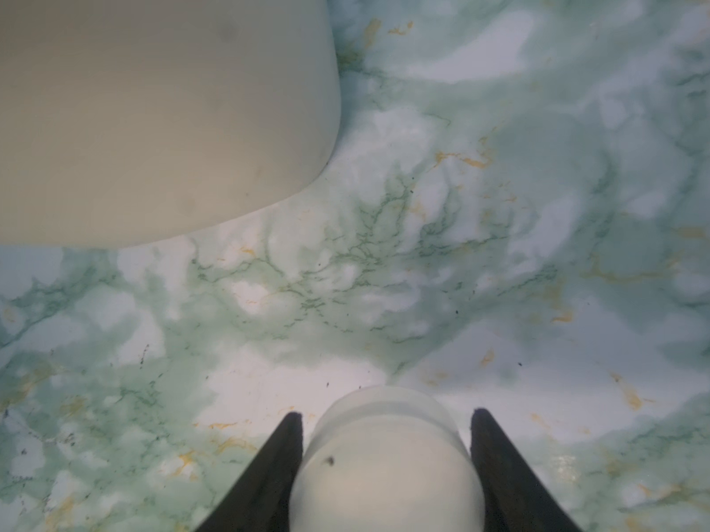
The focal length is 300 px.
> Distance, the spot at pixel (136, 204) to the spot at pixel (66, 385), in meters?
0.162 m.
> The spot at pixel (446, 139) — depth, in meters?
0.152 m.
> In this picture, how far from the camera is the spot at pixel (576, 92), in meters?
0.137 m.
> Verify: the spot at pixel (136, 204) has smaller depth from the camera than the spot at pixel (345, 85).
Yep.
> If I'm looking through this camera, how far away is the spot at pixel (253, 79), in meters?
0.091 m.
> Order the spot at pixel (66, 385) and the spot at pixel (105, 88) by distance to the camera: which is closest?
The spot at pixel (105, 88).
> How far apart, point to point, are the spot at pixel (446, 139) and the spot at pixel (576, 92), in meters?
0.065 m.
